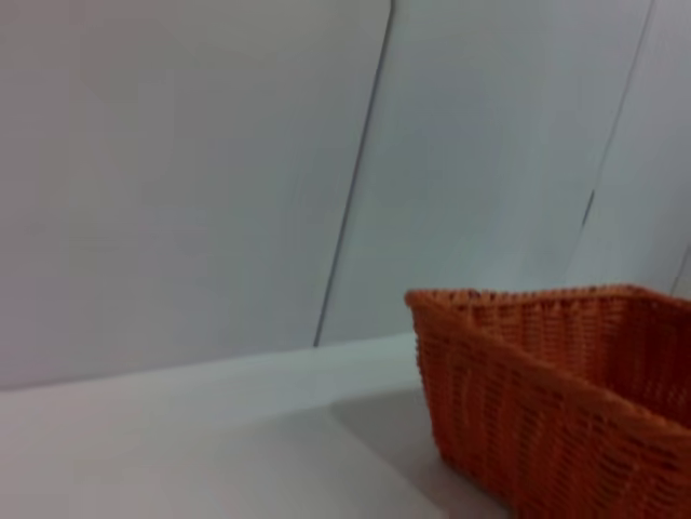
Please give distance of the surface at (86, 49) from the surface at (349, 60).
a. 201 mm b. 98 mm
a.
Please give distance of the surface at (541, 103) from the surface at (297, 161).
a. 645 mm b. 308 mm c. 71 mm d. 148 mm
b.
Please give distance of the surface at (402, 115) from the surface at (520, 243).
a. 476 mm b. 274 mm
b.
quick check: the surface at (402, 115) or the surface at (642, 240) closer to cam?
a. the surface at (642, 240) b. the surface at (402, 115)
b.
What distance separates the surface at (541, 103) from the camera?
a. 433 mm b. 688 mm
b.
